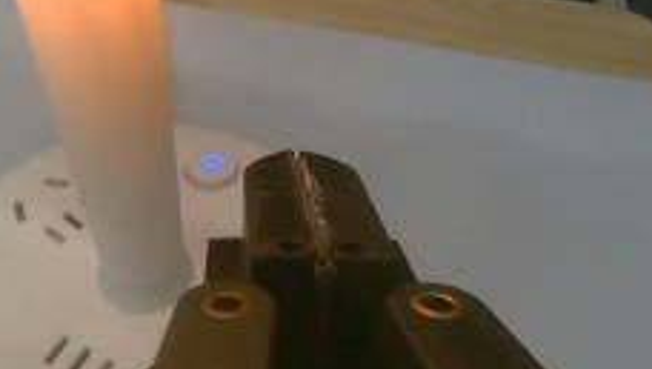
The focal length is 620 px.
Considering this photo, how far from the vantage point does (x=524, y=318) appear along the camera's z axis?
0.654 ft

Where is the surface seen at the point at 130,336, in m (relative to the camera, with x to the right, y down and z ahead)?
(-0.047, 0.036, 0.143)

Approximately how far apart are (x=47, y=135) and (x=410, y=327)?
0.197 meters

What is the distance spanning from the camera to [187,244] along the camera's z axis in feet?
0.536

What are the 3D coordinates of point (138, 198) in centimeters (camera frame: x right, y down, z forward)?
(-3.8, 0.3, 12.3)

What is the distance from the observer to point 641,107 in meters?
0.277

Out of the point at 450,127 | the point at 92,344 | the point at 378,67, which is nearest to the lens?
the point at 92,344

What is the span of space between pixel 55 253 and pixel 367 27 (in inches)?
8.93

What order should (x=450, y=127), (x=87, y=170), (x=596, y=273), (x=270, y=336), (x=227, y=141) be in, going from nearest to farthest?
(x=270, y=336) < (x=87, y=170) < (x=227, y=141) < (x=596, y=273) < (x=450, y=127)

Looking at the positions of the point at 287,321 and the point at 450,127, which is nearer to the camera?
the point at 287,321

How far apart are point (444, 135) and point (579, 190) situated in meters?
0.051

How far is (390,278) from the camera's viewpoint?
3.14 inches

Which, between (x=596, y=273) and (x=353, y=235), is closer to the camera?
(x=353, y=235)

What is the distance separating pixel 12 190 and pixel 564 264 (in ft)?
0.573

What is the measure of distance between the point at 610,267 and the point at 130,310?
6.11 inches

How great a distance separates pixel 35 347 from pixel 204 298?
0.292ft

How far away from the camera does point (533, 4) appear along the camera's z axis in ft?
1.213

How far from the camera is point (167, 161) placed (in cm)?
12.3

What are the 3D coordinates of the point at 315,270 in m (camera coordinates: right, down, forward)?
(-0.001, 0.010, 0.077)

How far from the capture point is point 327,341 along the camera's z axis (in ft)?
0.256

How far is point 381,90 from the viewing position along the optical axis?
0.874ft

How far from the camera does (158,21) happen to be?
0.330ft

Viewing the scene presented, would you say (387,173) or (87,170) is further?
(387,173)
